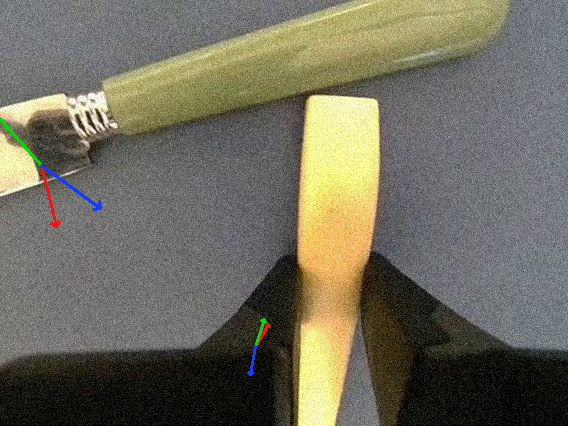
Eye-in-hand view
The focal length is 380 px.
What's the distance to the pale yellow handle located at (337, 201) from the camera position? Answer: 9.1 cm
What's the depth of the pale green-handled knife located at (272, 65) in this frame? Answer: 8.3 cm
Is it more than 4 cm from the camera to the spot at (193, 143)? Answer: yes
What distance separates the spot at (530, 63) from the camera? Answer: 9.4 cm
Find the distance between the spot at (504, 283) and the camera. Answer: 11.1 cm
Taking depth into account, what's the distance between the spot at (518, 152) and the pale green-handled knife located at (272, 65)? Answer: 6.9 cm
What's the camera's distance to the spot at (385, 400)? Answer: 8.1 cm
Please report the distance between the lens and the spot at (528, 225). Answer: 10.6 cm
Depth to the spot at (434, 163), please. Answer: 9.9 cm
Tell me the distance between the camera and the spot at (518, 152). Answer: 10.0 cm
